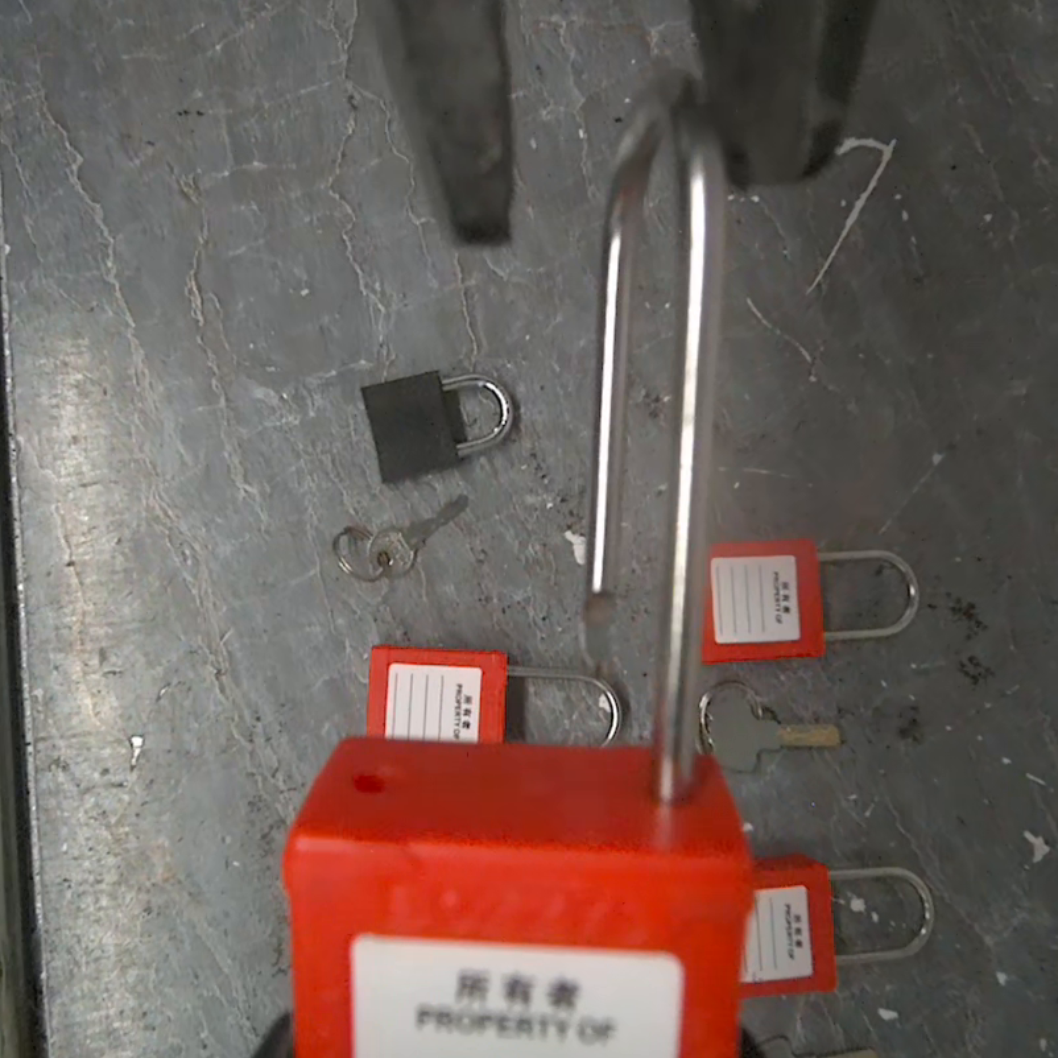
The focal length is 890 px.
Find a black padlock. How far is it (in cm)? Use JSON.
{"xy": [420, 430], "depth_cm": 30.7}
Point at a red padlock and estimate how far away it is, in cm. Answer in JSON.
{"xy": [516, 887], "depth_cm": 7.3}
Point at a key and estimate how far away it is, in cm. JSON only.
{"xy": [744, 732], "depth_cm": 31.8}
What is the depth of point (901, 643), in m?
0.33
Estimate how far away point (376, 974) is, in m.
0.07
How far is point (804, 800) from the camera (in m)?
0.32
